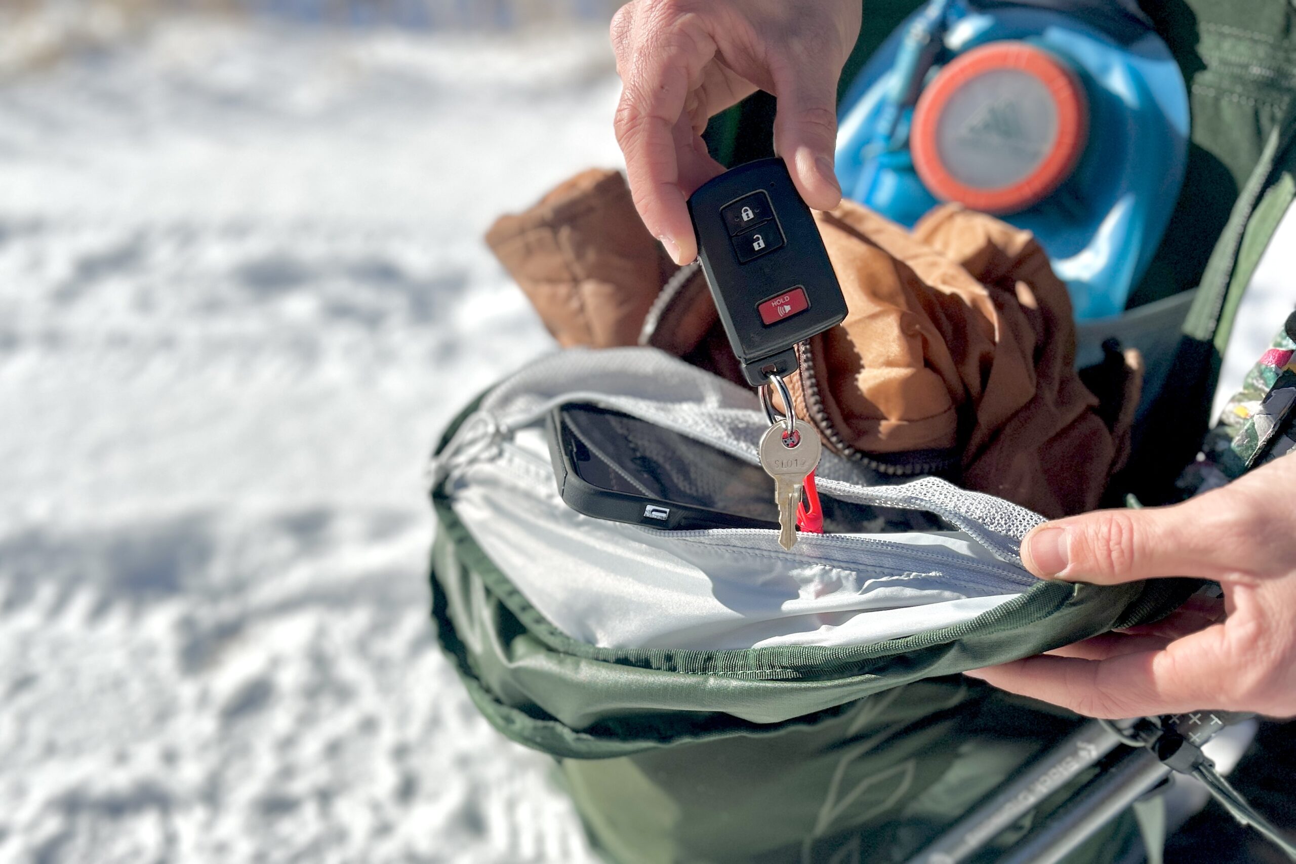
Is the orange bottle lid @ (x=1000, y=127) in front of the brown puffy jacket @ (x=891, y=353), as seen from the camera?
No.

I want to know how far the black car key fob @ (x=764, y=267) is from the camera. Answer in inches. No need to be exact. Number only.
16

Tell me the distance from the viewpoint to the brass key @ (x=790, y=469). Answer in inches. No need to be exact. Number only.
16

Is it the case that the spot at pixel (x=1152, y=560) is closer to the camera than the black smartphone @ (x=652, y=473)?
Yes.

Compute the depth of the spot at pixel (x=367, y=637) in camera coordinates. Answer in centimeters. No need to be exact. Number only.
71

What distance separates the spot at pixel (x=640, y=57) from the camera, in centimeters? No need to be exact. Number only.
42

